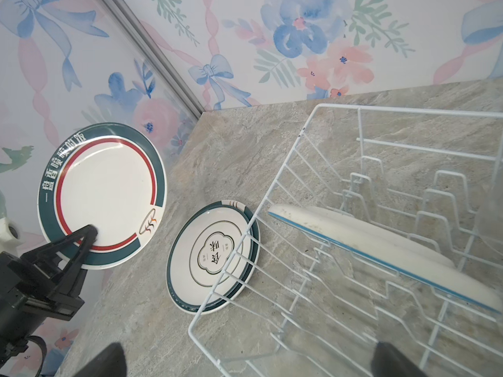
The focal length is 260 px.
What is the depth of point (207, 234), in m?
0.502
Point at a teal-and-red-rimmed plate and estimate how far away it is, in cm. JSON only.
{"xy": [106, 193], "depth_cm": 37.1}
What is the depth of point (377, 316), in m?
0.314
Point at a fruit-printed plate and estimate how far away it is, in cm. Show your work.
Location: (381, 250)
Opposite edges: (382, 266), (396, 234)
Span in the image = √((396 − 382)² + (266 − 234)²) = 35 px
Actual span ≈ 2.3 cm
Depth = focal length × actual span ÷ span in the image = 260 × 2.3 ÷ 35 = 17.1 cm
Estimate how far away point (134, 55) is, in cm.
64.9
